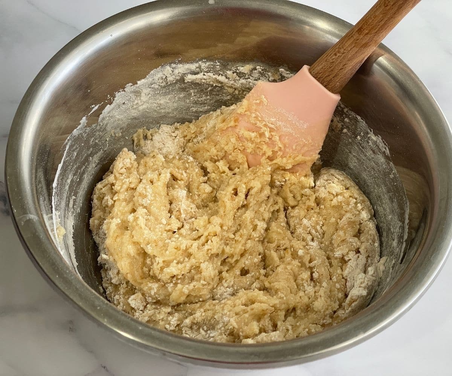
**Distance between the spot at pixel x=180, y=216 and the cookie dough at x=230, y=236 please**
That's roughly 3.0 centimeters.

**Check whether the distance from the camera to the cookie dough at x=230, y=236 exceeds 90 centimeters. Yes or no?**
No.

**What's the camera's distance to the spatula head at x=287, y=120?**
The spatula head at x=287, y=120 sits about 37.6 centimeters away.

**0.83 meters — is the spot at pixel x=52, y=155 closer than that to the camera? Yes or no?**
Yes.

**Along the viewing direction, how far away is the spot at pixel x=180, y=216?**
Around 36.6 centimeters.

